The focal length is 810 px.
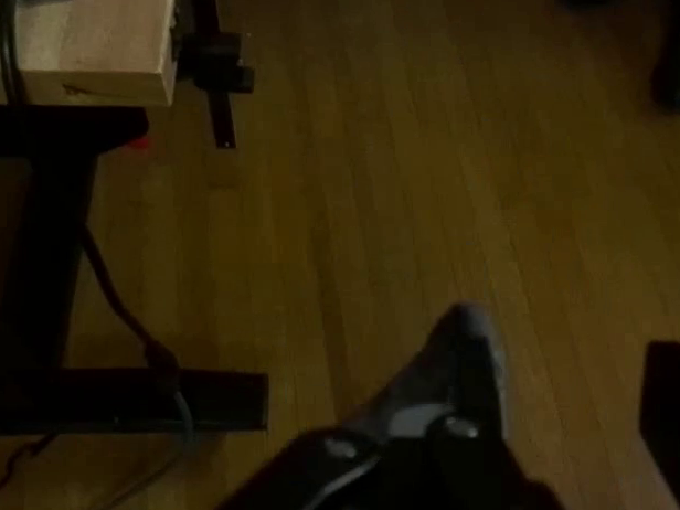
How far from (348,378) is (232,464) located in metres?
0.21

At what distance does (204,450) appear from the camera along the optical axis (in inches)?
42.71

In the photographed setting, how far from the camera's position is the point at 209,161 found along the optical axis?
142.6 centimetres

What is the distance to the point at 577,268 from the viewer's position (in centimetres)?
130.5

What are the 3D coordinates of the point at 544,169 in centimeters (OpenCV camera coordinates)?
(36.3, -15.2, 141.9)

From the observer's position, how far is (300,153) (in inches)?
56.57

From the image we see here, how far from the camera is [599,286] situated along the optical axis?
1.29m

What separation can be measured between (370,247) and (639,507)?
0.57 m

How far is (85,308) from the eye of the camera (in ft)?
4.08

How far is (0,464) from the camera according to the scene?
1082mm

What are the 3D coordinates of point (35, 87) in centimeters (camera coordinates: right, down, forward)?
(-18.1, -10.0, 51.6)

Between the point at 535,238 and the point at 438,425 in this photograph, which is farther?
the point at 535,238

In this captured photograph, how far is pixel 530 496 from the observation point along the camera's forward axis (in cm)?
9.8

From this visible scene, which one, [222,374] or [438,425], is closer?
[438,425]

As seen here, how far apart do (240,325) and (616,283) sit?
60.8cm

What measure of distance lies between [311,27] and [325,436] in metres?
1.56

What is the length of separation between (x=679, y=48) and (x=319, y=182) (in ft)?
2.38

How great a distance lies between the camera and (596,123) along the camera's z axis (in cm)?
148.1

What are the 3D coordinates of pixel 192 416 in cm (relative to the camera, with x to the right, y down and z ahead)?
(-18.7, 20.8, 104.5)

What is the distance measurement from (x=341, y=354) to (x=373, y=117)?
48.6cm

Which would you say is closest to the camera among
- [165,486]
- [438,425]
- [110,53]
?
[438,425]

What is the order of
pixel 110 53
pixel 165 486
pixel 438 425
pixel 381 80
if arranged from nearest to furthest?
pixel 438 425 → pixel 110 53 → pixel 165 486 → pixel 381 80

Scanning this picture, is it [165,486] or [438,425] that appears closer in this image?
[438,425]
